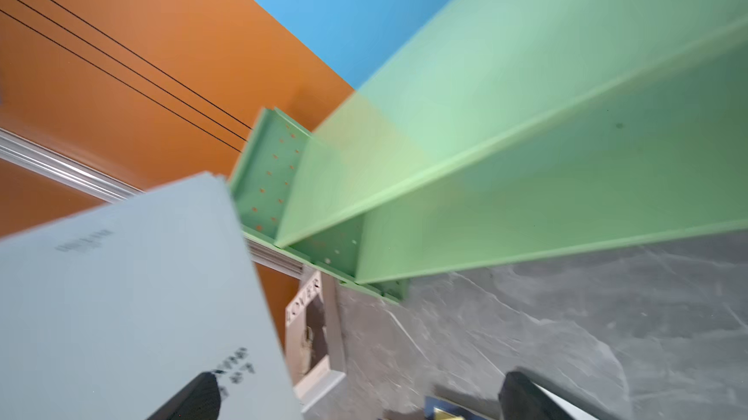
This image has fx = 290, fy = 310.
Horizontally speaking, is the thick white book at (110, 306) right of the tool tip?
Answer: no
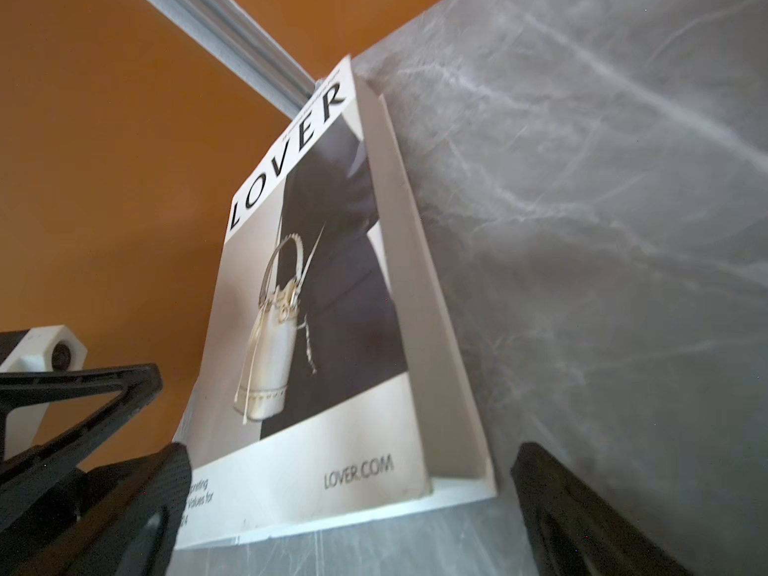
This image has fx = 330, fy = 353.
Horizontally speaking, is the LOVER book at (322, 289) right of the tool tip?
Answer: no
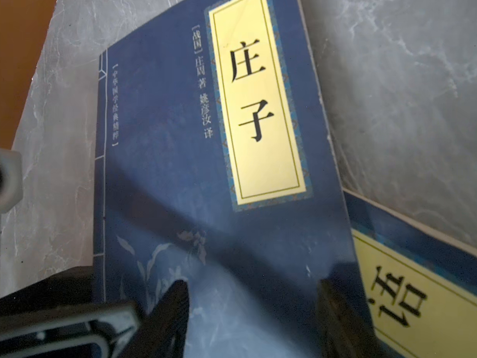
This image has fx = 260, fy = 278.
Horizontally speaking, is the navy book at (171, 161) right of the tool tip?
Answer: no
